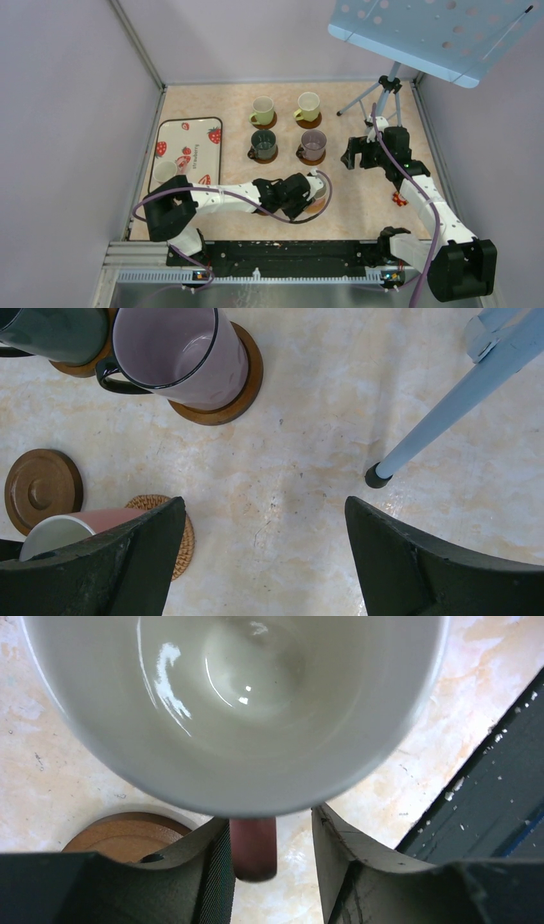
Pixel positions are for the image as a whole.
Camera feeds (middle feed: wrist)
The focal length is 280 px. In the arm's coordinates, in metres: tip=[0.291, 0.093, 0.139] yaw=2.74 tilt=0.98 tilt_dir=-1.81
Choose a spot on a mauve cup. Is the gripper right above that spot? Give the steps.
Mauve cup: pixel (182, 352)
Spot straight below the gripper: (296, 496)
Error right in the picture: about -0.113 m
Error up in the picture: about 0.145 m
Picture right, in the arm's axes = (cos(yaw), sin(yaw)) = (cos(2.74), sin(2.74)) = (-0.920, 0.391)
Picture up, in the arm's axes = (-sin(yaw), cos(yaw)) = (-0.391, -0.920)
Move = error right * picture right + error up * picture up = -0.113 * (-0.920, 0.391) + 0.145 * (-0.391, -0.920) = (0.047, -0.178) m
Target = tip + move = (0.291, 0.093) + (0.047, -0.178) = (0.338, -0.085) m
Distance to move = sqrt(0.047^2 + (-0.178)^2) = 0.184 m
Lined up (within 0.02 m)? 0.184 >= 0.02, so no
